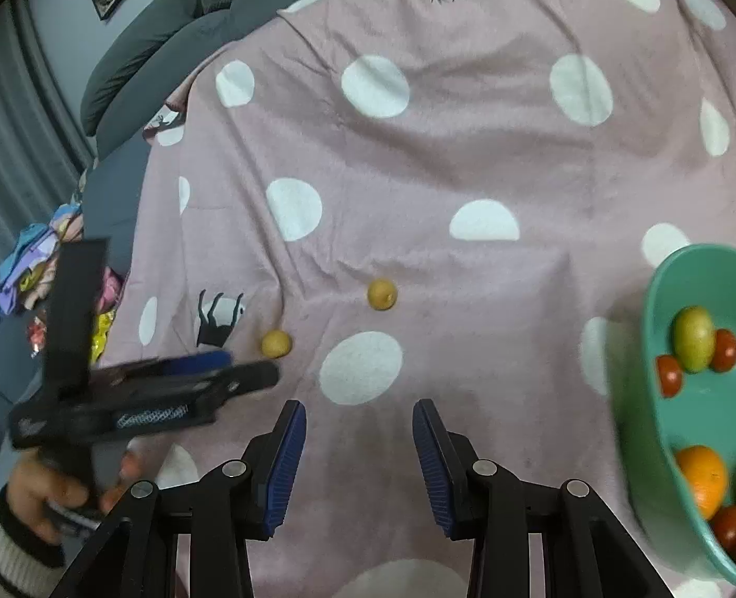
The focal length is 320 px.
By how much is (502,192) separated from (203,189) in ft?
1.093

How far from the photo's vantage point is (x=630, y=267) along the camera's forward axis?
0.726ft

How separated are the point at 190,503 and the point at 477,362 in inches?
7.72

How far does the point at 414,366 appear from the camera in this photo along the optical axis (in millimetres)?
231

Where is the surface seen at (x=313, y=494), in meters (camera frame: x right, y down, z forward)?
(-0.035, 0.124, 0.175)

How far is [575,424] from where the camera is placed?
5.32 inches

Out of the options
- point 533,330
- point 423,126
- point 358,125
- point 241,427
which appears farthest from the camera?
point 358,125

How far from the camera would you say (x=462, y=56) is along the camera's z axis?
0.724 feet

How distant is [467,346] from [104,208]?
815 mm

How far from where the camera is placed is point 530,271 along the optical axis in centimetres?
23.3

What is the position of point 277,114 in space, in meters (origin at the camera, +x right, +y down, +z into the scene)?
(-0.101, -0.214, 0.316)

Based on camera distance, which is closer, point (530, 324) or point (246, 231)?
point (530, 324)

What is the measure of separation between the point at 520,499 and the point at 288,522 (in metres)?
0.160

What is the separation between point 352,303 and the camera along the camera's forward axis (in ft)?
1.007

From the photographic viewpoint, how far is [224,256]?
32.5cm

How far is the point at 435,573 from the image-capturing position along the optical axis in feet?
0.373

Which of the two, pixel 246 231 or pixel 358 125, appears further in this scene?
pixel 246 231
